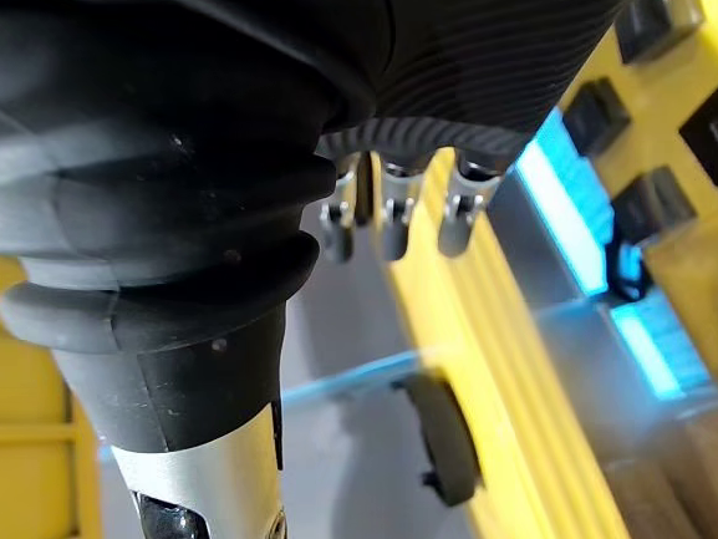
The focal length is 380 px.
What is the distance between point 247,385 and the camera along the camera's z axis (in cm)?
7.6

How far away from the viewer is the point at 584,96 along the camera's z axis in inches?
29.04

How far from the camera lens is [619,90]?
66.1 centimetres

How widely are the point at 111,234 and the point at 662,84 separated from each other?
769 mm

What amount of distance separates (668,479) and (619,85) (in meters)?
0.598

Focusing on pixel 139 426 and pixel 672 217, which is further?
pixel 672 217

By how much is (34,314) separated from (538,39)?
0.097 meters

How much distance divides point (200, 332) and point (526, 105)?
0.087 metres

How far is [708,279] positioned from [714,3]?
0.377 meters

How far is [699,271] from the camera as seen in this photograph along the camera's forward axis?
605 millimetres

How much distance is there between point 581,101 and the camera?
74.9 centimetres

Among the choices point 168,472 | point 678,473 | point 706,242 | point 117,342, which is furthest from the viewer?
point 706,242

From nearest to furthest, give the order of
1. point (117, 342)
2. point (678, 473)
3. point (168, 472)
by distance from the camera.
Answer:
1. point (117, 342)
2. point (168, 472)
3. point (678, 473)

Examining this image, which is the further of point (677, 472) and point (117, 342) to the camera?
point (677, 472)

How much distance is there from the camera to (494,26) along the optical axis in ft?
0.225

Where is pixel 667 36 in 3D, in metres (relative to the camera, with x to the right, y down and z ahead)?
(0.428, -0.322, 0.550)

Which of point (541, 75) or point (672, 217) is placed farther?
point (672, 217)

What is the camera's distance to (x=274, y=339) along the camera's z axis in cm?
7.7

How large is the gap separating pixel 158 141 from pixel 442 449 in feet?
1.444

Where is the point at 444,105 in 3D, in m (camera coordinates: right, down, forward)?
(0.020, -0.038, 0.091)

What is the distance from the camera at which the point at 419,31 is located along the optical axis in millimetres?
66

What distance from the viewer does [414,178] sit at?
157mm

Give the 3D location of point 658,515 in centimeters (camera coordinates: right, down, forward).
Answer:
(32.7, 26.9, 39.8)
